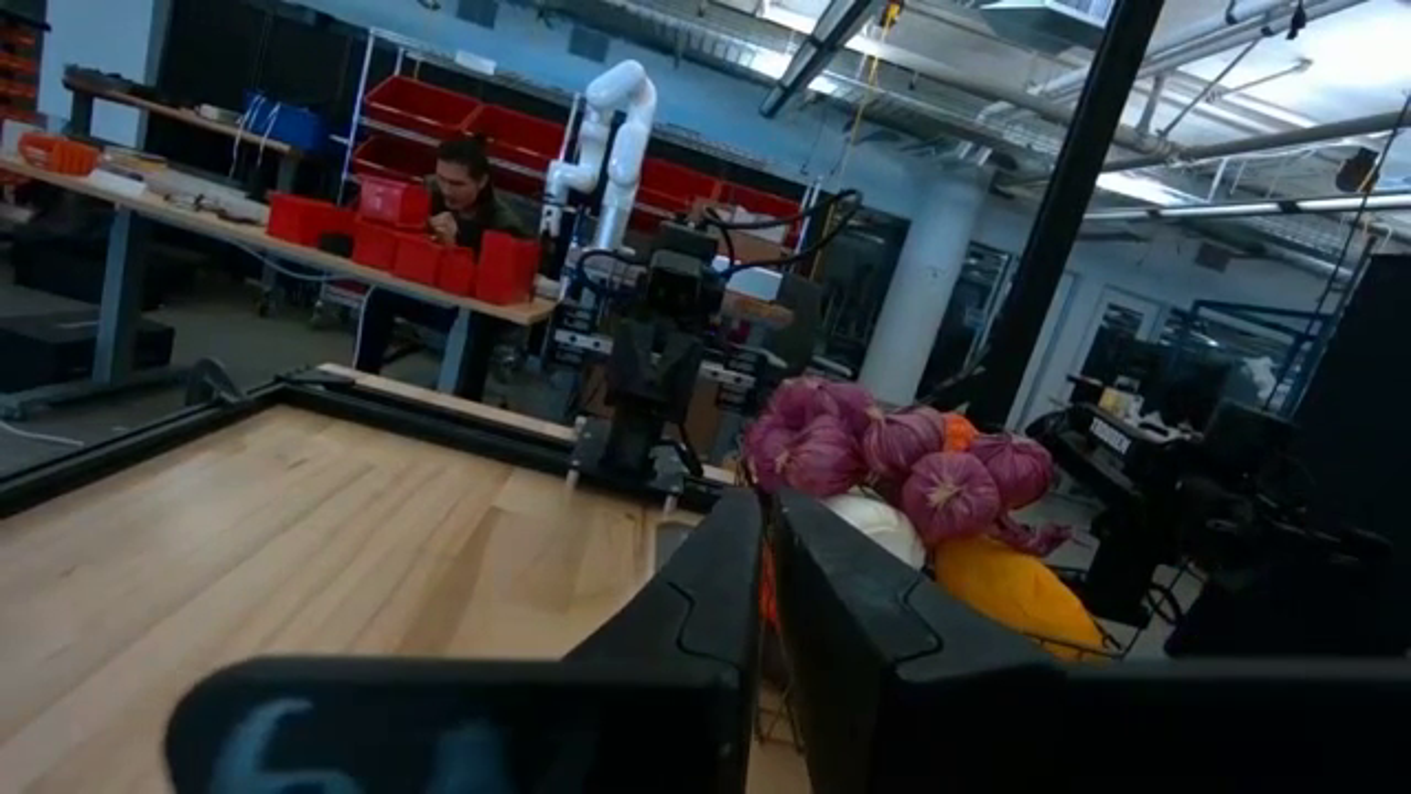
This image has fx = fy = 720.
What is the depth value of the produce located at (x=949, y=492)? In centimeters, please. Just the number.
37.7
How wide must the gripper open to fit around the produce located at (x=949, y=492)? In centimeters, please. Just the number.
5.0
